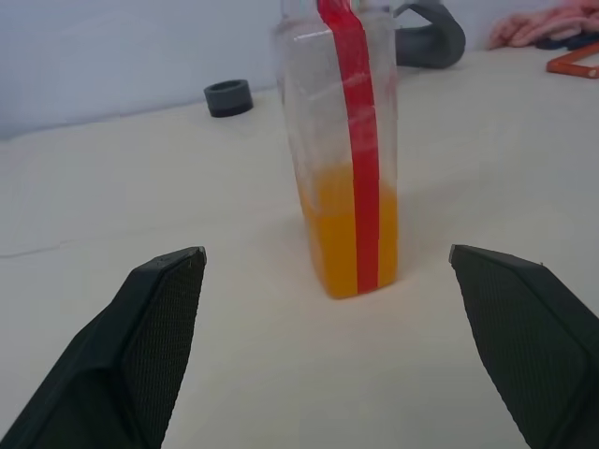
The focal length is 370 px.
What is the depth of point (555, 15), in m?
0.590
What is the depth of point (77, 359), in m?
0.058
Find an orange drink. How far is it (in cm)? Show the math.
Position in the image: (331, 234)
Edge pixels: (291, 151), (396, 147)
Size in pixels = sqrt((396 - 291)^2 + (151 - 147)^2) = 105 px
Actual size ≈ 4.8 cm
Distance from the camera = focal length * actual size / size in pixels = 370 * 4.8 / 105 = 16.9 cm
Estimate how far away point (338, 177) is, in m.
0.170
